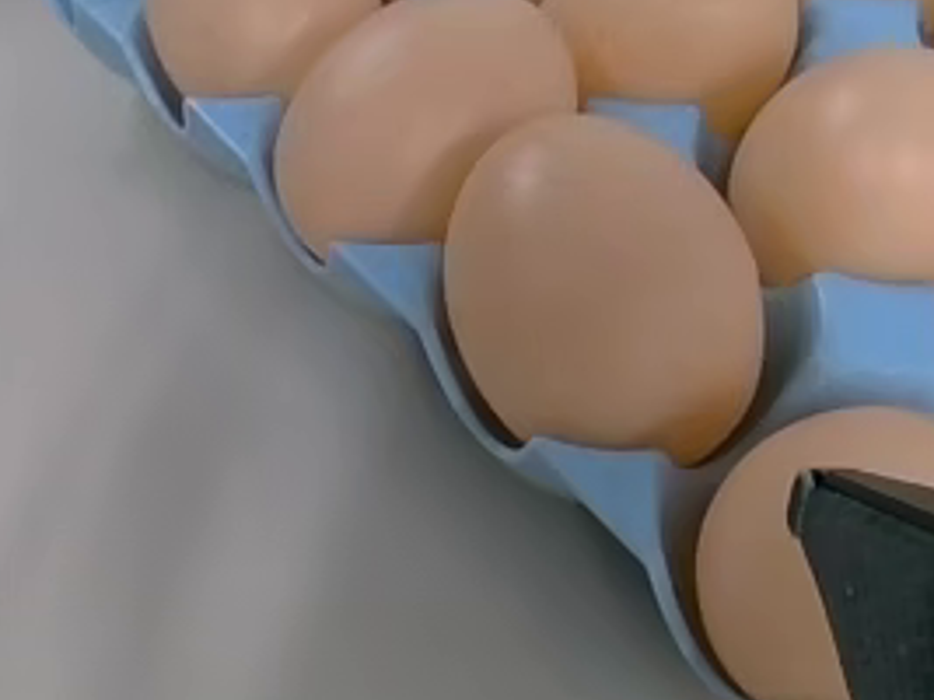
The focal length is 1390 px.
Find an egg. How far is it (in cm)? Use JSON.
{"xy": [603, 299], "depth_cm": 17.7}
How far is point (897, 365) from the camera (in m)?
0.17
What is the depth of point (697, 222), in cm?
18.2
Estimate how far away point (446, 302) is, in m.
0.19
